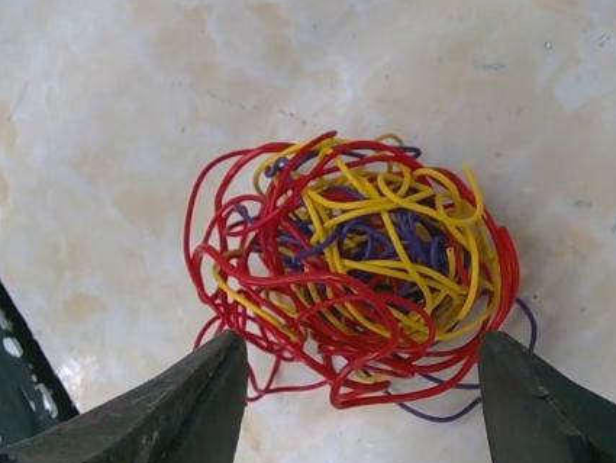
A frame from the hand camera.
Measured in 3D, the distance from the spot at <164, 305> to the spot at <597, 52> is 19.9 cm.
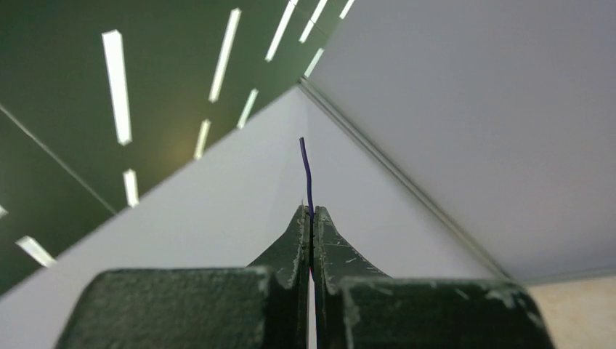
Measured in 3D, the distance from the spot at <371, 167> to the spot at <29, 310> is 87.6 cm.
